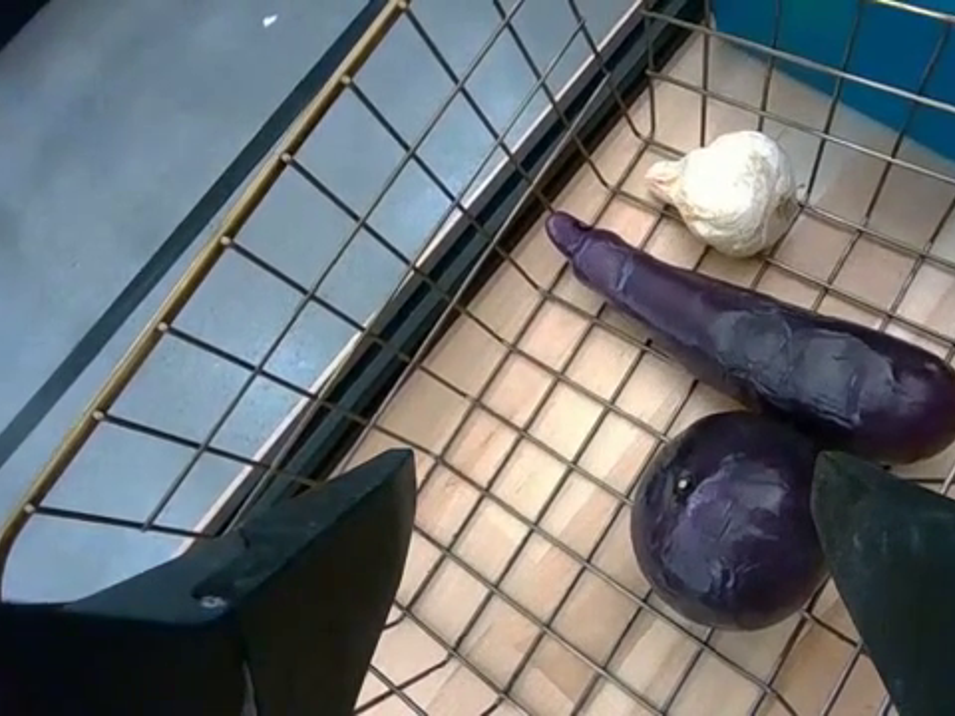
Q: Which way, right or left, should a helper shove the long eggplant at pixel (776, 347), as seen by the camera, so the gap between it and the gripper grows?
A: right
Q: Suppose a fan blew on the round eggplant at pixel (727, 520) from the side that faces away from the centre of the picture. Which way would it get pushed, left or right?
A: left
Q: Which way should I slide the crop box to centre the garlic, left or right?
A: right
